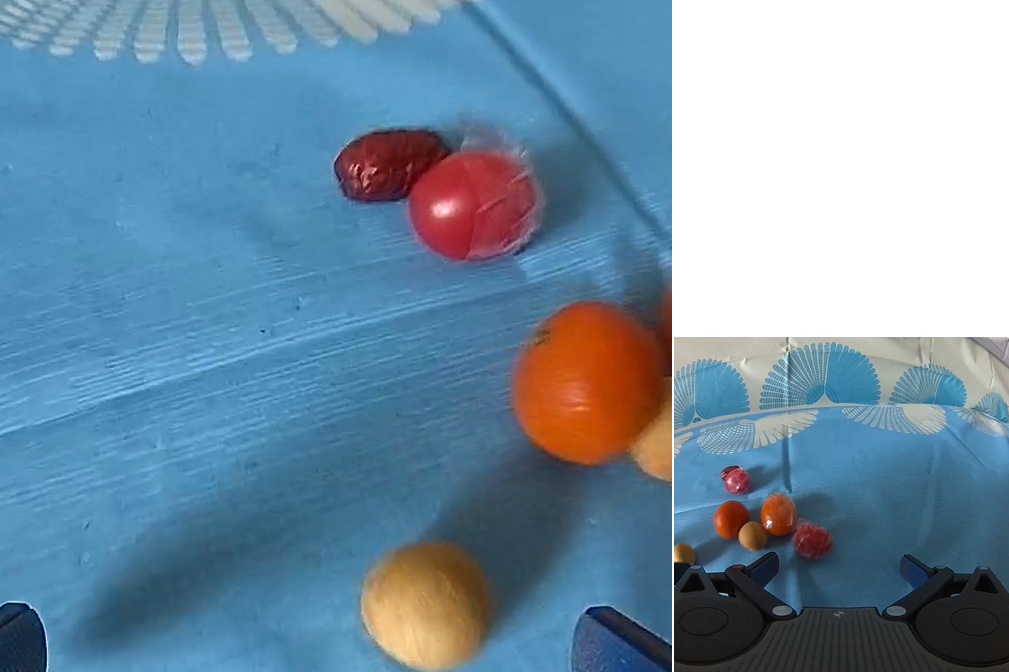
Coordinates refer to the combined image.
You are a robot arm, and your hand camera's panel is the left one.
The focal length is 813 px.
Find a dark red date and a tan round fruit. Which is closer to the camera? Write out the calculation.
Dark red date: at (388, 162), depth: about 20.5 cm
Tan round fruit: at (425, 607), depth: about 14.8 cm
Comparison: 14.8 < 20.5
Closer: tan round fruit
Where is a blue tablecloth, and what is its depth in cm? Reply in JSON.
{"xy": [12, 366], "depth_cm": 18.5}
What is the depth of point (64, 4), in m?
0.256
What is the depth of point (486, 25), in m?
0.262
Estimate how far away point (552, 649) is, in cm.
16.1
